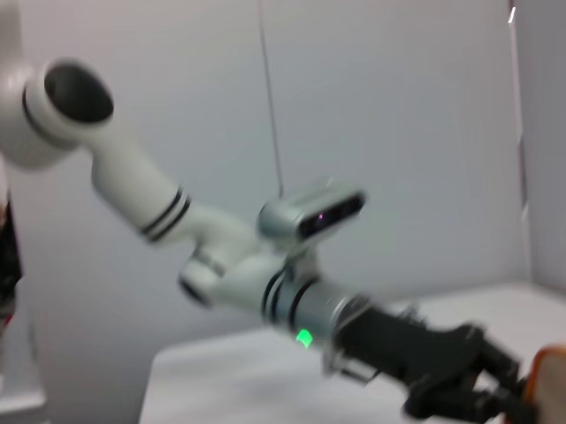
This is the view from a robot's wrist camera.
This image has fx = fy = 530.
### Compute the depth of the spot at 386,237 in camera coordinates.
94.0 centimetres

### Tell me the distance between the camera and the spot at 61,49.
78.7 centimetres

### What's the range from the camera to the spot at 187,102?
83.5 centimetres

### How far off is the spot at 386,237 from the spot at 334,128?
21.3 centimetres

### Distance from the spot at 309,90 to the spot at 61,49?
37.7 centimetres

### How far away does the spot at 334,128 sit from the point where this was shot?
89.2 centimetres

